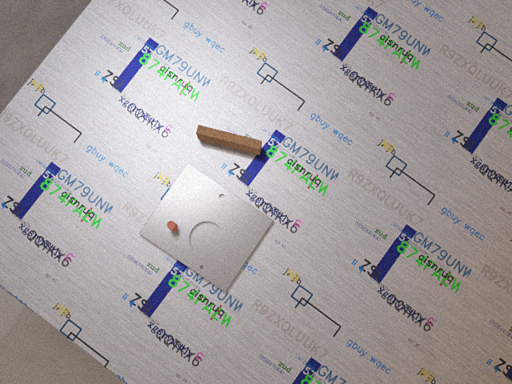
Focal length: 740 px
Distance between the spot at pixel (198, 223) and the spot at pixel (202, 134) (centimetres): 11.7 centimetres
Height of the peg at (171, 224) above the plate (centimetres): 3.1 centimetres
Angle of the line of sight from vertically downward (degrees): 7 deg
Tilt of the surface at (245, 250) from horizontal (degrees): 0 deg
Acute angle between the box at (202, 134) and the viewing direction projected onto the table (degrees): 77 deg
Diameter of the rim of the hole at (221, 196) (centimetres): 0.8 centimetres
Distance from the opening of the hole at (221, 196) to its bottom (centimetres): 0.8 centimetres
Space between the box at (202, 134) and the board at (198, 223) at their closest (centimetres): 3.5 centimetres
